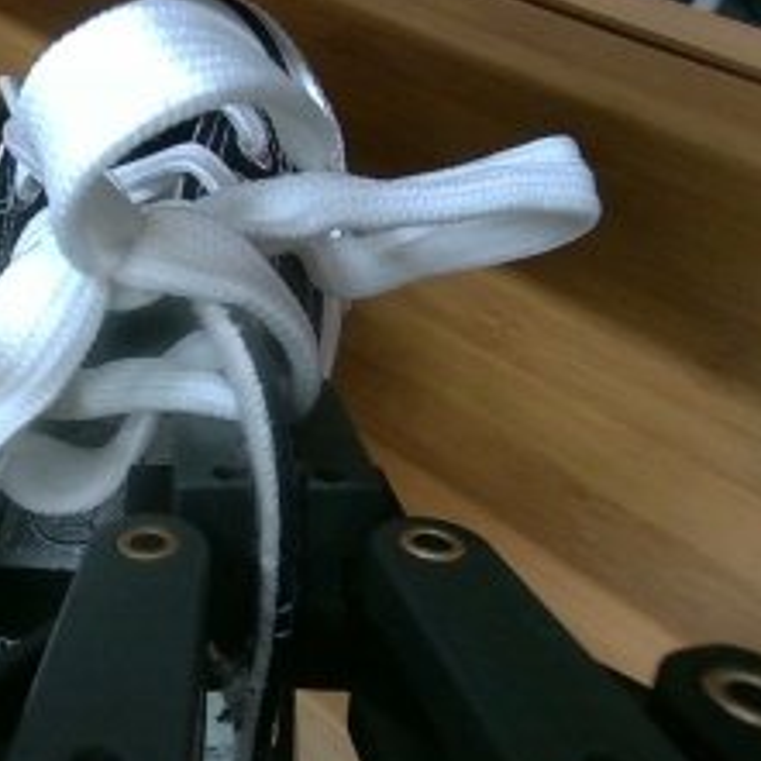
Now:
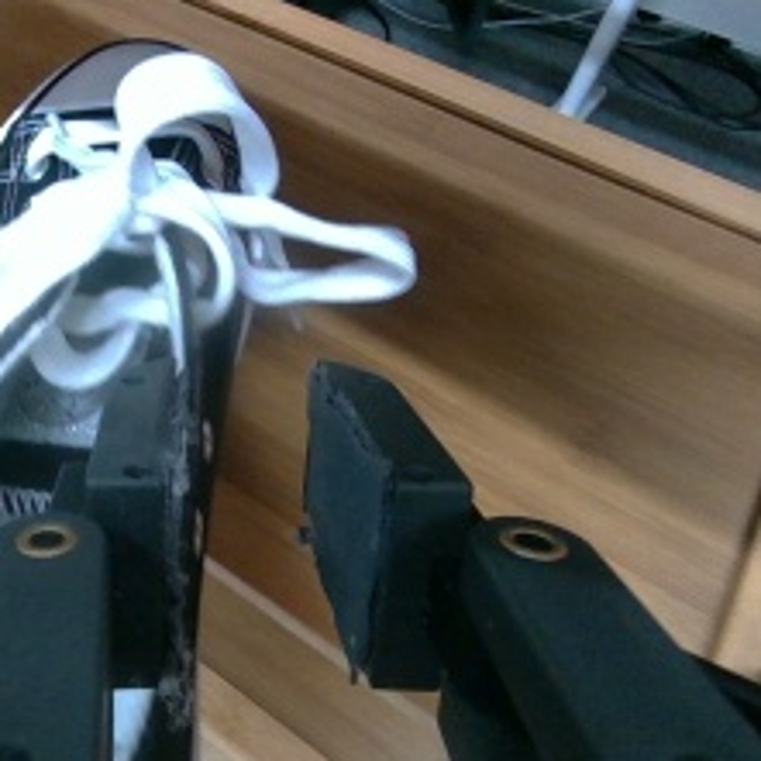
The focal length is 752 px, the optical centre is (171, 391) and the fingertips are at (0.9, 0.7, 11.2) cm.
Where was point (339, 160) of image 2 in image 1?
[435, 67]
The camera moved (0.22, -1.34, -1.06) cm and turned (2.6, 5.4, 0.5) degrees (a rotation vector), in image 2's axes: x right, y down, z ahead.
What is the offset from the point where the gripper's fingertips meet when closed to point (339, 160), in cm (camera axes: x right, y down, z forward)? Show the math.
Same point in image 1: (435, 67)
Lens distortion: small
With the camera's turn undone = (435, 67) rotated by (-2.6, -5.4, -0.5) degrees = (351, 113)
Disparity in y = 113 - 160 = -47 px
Pixels from centre = 113 - 391 = -278 px
Depth = (focal length × move down - pixels from centre × move ahead) / disparity = (752 × (-1.34) - (-278) × (-1.06)) / (-47) = (-1007.68 - 294.68) / (-47) = -1302.36 / (-47) = 27.7 cm
Right of the camera = (x - centre x) × depth / focal length = (339 - 171) × 27.7 / 752 = 6.2 cm
Down from the camera = (y - centre y) × depth / focal length = (160 - 391) × 27.7 / 752 = -8.5 cm
Offset = (right, down, depth) - fingertips = (6.2, -8.5, 27.7) - (0.9, 0.7, 11.2) = (5.3, -9.2, 16.5) cm
Is that point where the fingertips would close? no
